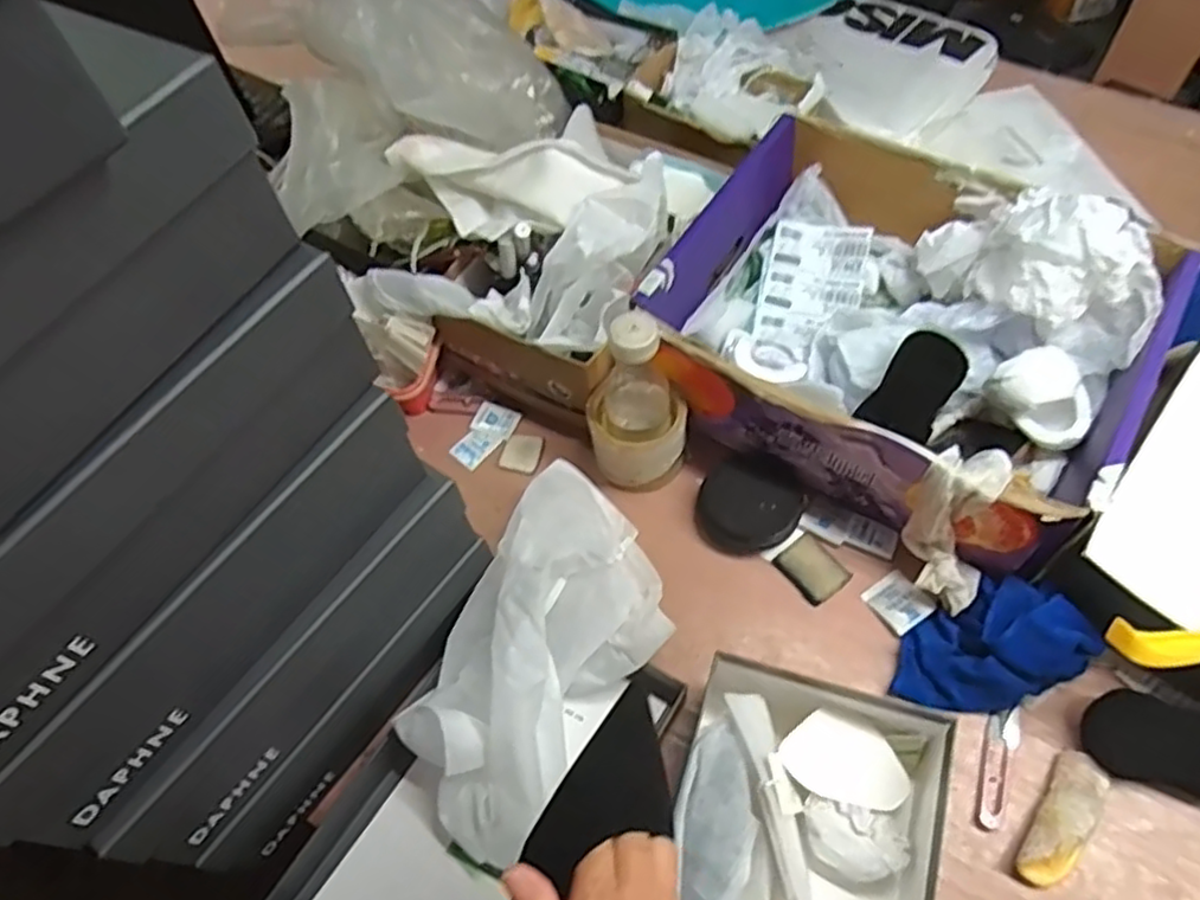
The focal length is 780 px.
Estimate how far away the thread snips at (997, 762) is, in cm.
62.3
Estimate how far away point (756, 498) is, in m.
0.701
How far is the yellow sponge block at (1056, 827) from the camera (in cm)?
59.3
